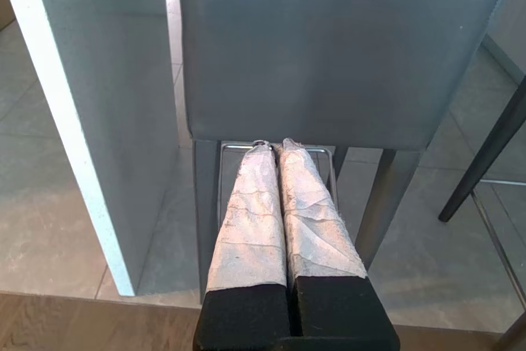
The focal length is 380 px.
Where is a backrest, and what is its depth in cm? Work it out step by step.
Location: (331, 45)
Opposite edges: (183, 55), (471, 55)
Size in the image = 471 - 183 = 288 px
True size: about 35.3 cm
Depth = focal length * true size / size in the image = 380 * 35.3 / 288 = 46.6 cm
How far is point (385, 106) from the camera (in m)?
0.514
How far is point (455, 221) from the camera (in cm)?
114.6
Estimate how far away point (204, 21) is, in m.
0.438
